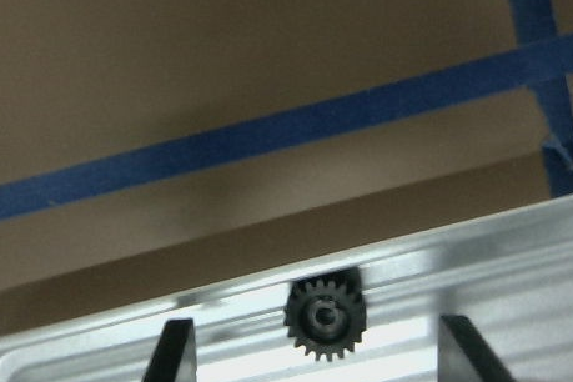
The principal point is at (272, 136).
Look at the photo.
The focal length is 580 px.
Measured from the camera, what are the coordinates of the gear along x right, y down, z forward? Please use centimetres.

(1.4, 4.7, 15.2)

